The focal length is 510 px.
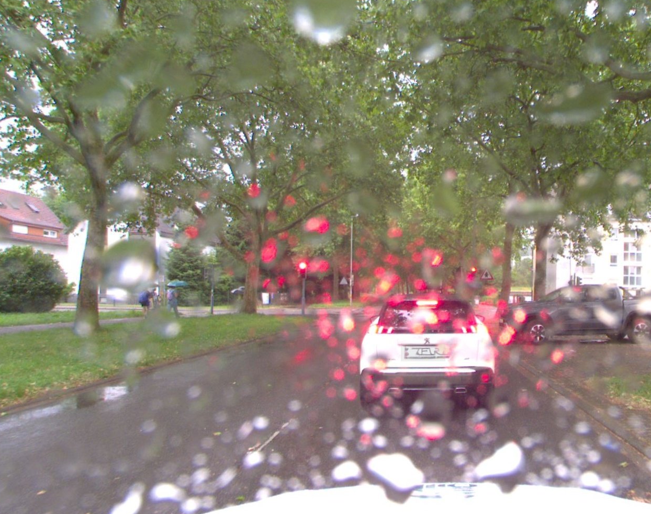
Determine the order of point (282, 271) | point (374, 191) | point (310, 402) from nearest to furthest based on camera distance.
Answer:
point (310, 402), point (374, 191), point (282, 271)

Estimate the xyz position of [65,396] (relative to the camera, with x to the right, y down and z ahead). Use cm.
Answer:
(-380, 212, 858)

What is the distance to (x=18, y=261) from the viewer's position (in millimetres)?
33522

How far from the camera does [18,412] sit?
25.3 ft

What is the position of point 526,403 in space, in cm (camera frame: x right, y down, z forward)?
(247, 177, 576)

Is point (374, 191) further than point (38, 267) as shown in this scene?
No

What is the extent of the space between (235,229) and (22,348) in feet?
163

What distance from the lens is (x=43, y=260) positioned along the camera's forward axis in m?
34.5

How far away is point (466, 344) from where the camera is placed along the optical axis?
5995 millimetres

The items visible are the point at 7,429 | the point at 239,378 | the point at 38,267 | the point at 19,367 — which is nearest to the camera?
the point at 7,429

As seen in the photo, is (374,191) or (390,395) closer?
(390,395)

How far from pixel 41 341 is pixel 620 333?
16.5 meters

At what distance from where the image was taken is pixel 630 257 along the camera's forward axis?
49105mm

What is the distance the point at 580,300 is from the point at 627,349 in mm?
2225

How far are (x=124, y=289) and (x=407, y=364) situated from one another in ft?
175

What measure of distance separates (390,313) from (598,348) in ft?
30.5

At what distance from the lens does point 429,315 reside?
6144 millimetres

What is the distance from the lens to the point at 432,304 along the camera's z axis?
6128 mm

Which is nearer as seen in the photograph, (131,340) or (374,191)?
(131,340)

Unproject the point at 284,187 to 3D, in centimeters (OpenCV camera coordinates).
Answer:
(-210, -410, 3259)

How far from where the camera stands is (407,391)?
604 centimetres

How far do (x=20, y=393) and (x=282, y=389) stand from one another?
11.6 feet

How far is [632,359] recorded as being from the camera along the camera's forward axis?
10320 millimetres
